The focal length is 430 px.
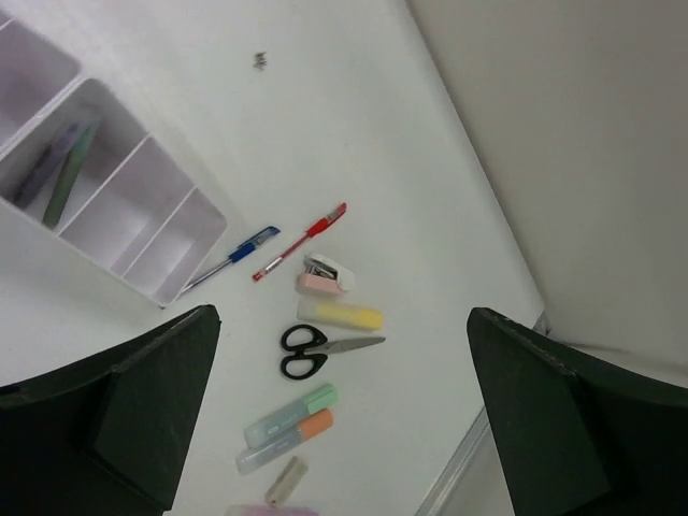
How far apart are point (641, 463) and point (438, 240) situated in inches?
22.82

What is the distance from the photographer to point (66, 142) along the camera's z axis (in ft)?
0.992

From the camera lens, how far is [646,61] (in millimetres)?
452

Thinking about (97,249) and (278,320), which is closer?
(97,249)

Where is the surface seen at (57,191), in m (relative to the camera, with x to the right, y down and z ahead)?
(-0.223, -0.051, 0.330)

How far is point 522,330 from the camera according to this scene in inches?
4.50

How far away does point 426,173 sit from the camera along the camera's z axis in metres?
0.615

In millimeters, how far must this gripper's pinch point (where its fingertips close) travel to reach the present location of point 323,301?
367

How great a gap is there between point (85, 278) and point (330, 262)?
247mm

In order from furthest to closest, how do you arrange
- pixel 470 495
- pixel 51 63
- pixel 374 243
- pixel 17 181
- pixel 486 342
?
1. pixel 470 495
2. pixel 374 243
3. pixel 17 181
4. pixel 51 63
5. pixel 486 342

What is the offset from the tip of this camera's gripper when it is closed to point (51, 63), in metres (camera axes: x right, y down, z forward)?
(-0.185, -0.144, 0.119)

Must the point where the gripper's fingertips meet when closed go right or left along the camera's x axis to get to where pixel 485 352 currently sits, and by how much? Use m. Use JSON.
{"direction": "right", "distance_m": 0.045}

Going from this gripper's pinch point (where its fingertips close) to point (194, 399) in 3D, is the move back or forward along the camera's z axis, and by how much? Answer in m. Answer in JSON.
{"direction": "back", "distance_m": 0.021}

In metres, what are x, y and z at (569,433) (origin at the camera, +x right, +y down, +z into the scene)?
(0.044, 0.034, 0.081)

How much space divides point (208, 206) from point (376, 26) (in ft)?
1.198

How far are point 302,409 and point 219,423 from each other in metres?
0.095

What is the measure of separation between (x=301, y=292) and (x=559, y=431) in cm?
42.5

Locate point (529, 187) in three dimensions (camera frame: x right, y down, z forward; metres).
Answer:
(0.296, -0.108, 0.660)

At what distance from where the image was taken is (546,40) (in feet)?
1.657

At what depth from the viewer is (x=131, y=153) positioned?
0.296 meters

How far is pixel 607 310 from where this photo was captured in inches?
27.97

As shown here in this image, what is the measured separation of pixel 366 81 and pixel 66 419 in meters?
0.551

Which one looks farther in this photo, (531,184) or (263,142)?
(531,184)

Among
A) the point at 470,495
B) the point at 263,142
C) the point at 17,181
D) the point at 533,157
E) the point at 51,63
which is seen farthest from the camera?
the point at 470,495

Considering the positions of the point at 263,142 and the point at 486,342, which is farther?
the point at 263,142

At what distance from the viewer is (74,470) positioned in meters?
0.072

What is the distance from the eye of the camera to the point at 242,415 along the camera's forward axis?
0.459 metres
